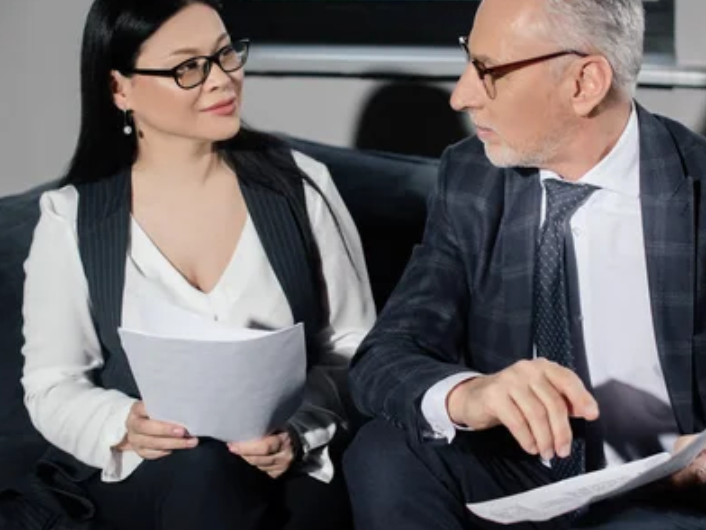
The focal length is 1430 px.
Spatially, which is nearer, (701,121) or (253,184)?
(253,184)

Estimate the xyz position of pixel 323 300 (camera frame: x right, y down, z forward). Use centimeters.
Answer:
(-5, 5, 220)

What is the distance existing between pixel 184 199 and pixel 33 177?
1292 millimetres

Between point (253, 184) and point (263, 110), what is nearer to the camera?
point (253, 184)

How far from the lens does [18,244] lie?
2.41m

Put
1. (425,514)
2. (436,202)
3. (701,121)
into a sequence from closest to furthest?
(425,514) → (436,202) → (701,121)

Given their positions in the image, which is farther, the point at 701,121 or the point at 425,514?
the point at 701,121

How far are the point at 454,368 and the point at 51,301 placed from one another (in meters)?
0.63

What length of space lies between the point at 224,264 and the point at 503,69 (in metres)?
0.53

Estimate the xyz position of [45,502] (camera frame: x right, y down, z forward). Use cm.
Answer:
(-45, 35, 215)

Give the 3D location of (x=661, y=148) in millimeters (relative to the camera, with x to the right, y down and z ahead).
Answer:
(425, -160, 1951)

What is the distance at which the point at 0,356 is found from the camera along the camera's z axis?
230cm

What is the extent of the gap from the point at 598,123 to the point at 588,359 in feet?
1.07

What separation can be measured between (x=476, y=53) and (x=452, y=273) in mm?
318

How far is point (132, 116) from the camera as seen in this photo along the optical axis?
7.19ft

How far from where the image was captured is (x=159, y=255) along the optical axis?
2141 mm

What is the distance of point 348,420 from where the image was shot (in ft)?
7.00

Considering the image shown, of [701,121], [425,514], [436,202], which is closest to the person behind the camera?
[425,514]

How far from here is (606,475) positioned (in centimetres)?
152

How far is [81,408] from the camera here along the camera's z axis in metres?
2.05

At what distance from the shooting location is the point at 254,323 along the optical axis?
2124 millimetres

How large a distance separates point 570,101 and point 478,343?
0.37 meters

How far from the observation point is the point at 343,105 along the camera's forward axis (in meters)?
3.00
